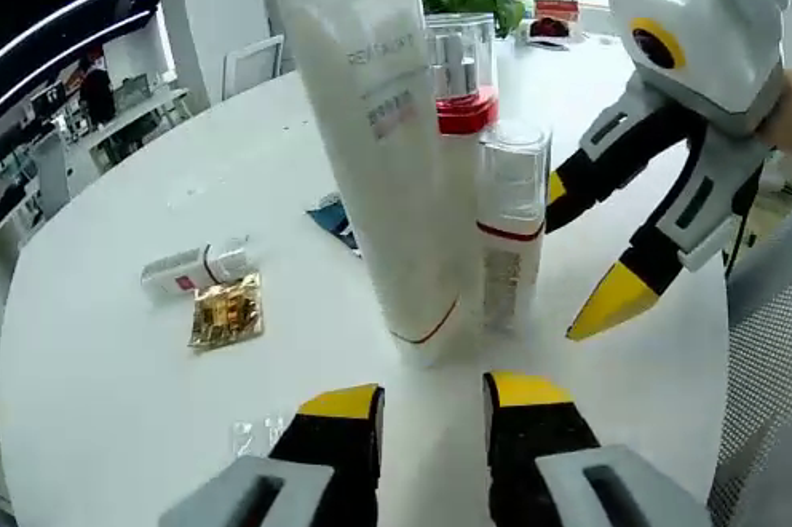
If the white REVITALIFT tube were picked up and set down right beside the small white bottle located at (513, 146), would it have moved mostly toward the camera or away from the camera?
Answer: away from the camera
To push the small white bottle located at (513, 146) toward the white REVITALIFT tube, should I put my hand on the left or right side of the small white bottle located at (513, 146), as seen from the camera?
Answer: right
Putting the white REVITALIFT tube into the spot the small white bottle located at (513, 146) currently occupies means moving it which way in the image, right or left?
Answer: right
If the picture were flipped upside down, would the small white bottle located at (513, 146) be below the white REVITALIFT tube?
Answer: no
